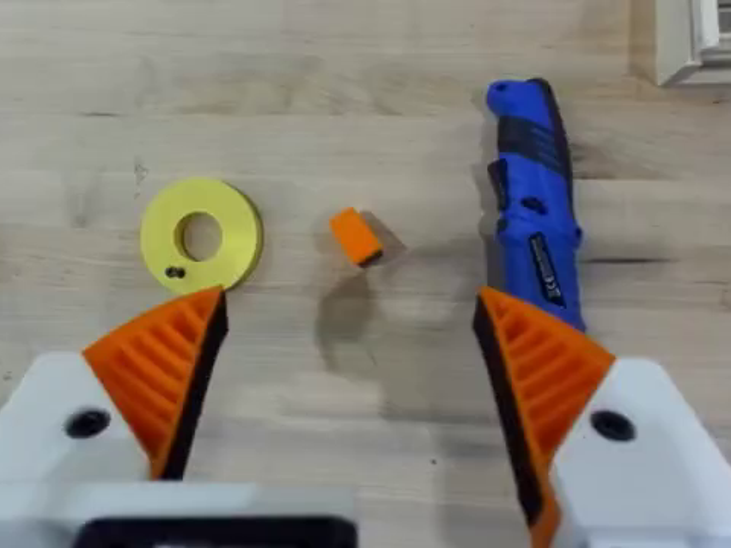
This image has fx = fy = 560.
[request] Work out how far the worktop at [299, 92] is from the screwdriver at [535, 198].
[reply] 194mm
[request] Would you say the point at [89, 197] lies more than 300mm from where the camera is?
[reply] Yes
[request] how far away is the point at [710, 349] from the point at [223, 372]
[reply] 356mm
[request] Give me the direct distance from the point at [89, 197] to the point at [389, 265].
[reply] 244mm
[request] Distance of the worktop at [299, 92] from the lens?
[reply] 427mm
